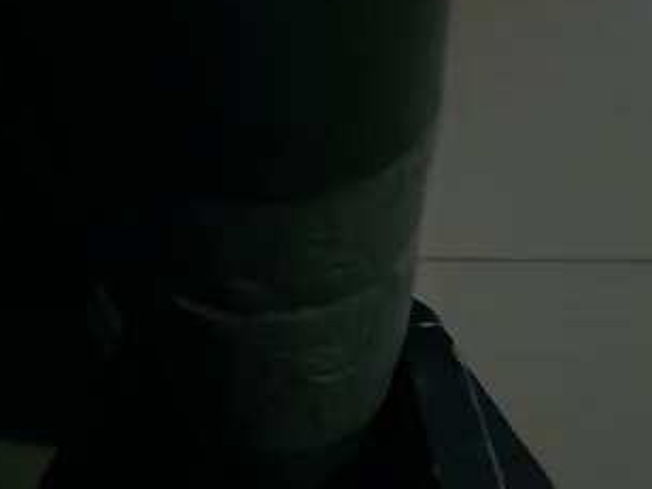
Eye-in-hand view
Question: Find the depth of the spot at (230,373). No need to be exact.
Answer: 64 mm

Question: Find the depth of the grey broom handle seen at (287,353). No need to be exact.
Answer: 62 mm

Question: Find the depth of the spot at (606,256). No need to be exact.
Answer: 867 mm

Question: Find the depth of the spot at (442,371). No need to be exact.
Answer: 79 mm

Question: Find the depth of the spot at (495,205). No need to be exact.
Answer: 905 mm

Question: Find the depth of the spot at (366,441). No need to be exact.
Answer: 76 mm

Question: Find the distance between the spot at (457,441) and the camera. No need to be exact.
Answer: 73 mm

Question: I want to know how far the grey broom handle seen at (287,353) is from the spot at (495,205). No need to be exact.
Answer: 861 mm

